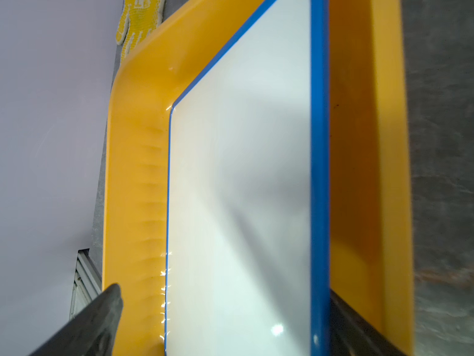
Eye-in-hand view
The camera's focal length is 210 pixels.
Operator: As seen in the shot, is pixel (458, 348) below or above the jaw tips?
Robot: below
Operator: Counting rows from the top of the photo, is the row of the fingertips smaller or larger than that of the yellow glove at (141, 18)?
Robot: larger
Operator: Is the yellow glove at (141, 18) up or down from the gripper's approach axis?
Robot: up
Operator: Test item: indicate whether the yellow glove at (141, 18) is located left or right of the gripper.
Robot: left
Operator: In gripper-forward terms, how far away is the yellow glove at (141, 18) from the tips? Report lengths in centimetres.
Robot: approximately 32 cm
